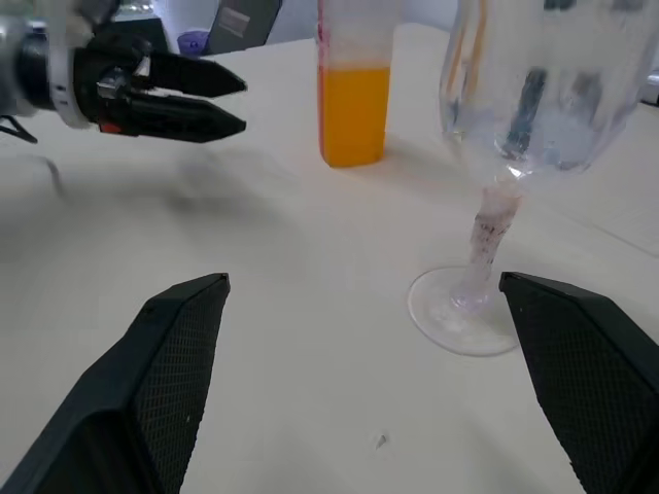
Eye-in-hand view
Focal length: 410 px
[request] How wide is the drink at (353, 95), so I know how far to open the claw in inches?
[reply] 2.2 in
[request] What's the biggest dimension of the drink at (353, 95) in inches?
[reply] 3.2 in
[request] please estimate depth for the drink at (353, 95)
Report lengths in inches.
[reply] 12.9 in
